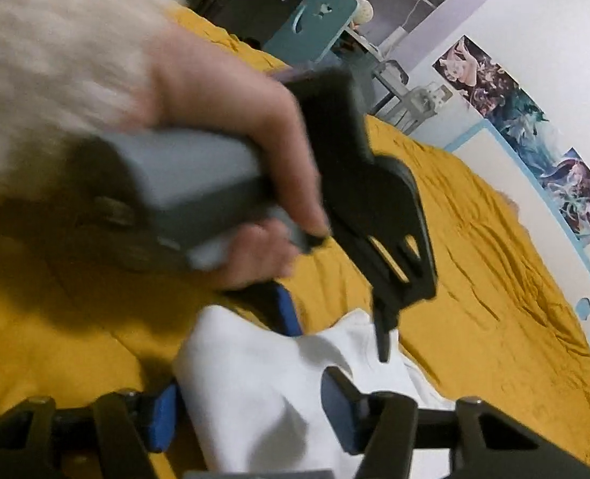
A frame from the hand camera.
### What's the camera depth reading for pixel (580, 433)? Report lengths in centimeters.
It's about 108 centimetres away.

### Please report the distance between the lens and pixel (514, 98). Report lengths in centimeters.
The camera is 187 centimetres from pixel (514, 98).

### Looking at this photo, what's the depth of pixel (401, 143)? Report lengths in centimeters.
Approximately 141 centimetres.

### Compute the norm of the vector from pixel (524, 238) to pixel (401, 143). Report lengths in centimeters.
My estimate is 69 centimetres.

